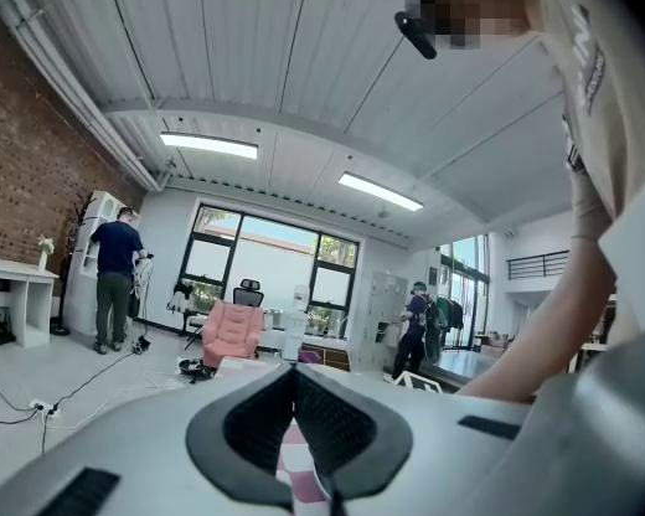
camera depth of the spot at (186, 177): 2967 millimetres
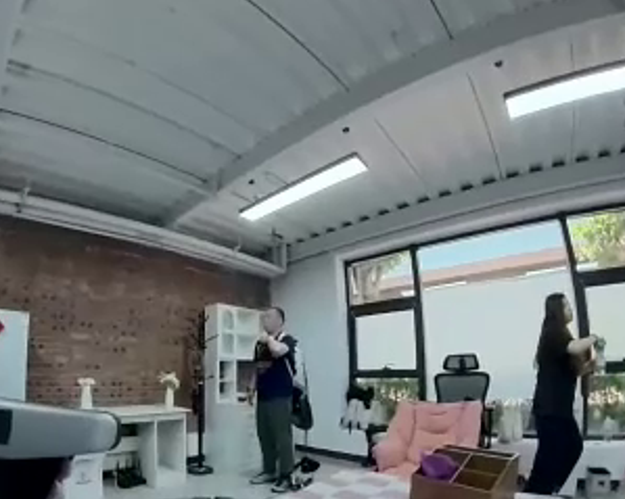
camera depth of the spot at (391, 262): 4233 millimetres
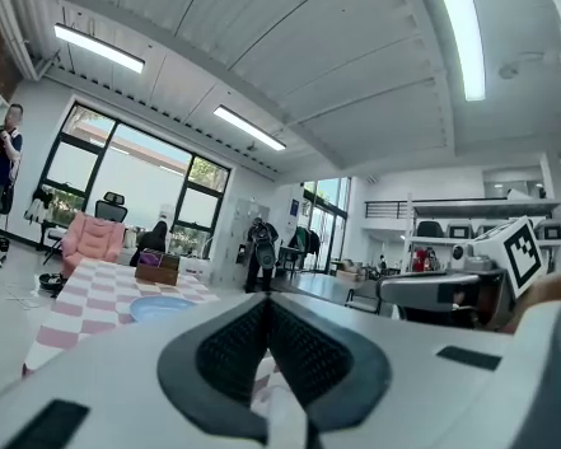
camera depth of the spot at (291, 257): 5400 millimetres
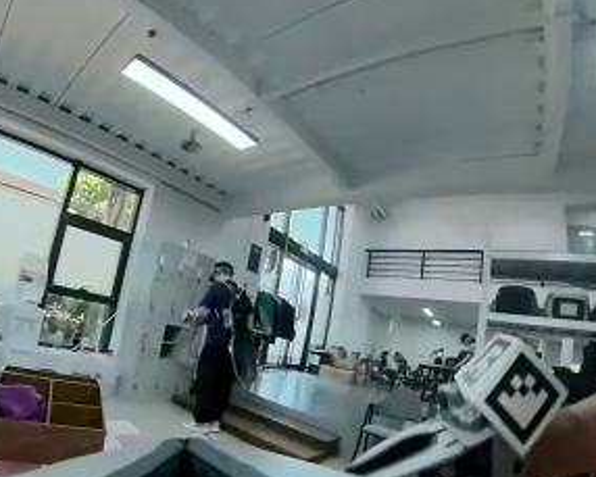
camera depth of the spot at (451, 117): 2646 millimetres
